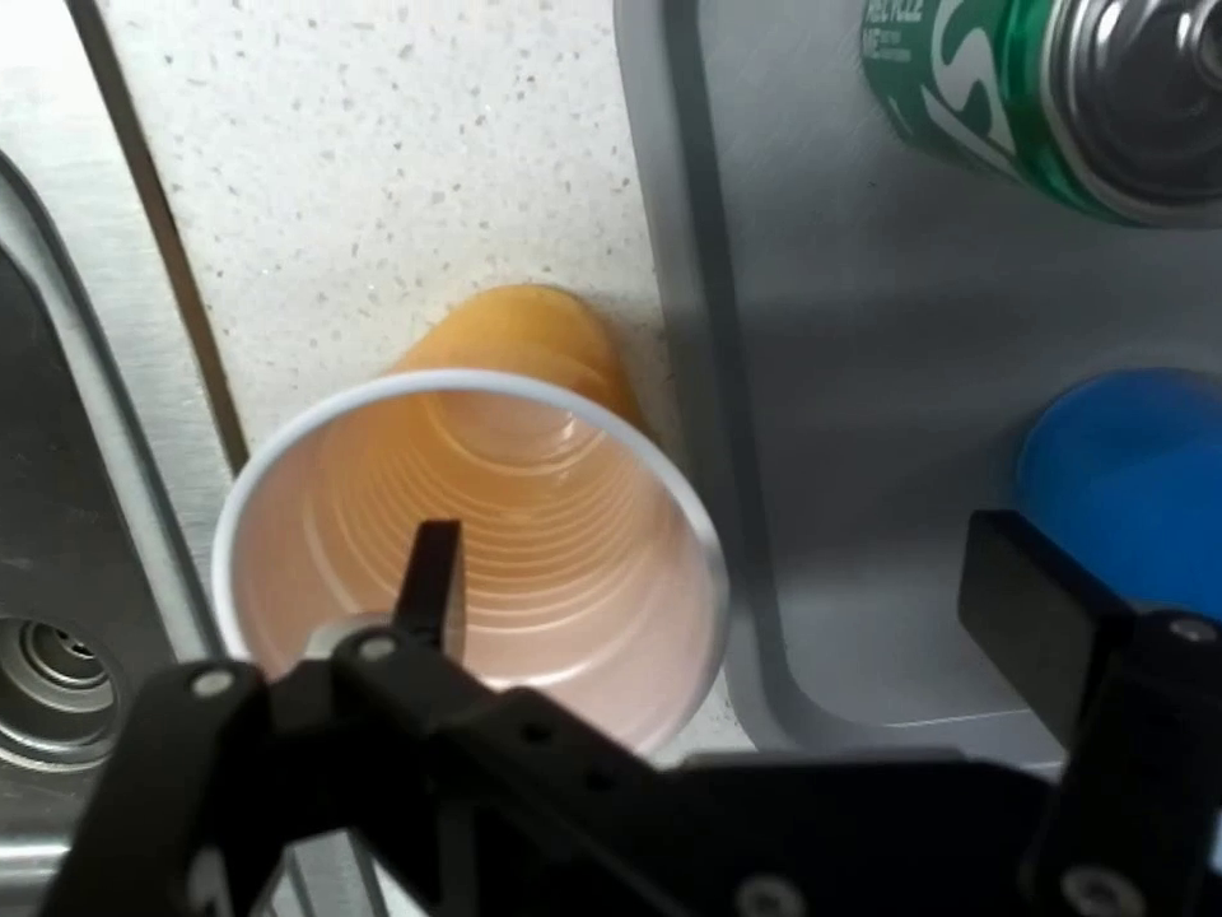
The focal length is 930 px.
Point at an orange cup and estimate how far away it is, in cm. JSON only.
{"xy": [558, 536], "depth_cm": 24.8}
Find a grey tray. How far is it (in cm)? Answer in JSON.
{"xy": [836, 293], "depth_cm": 25.3}
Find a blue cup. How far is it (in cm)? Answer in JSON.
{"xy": [1180, 470], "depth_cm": 20.3}
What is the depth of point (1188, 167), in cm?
13.6
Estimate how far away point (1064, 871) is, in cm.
7.2
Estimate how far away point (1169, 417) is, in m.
0.225
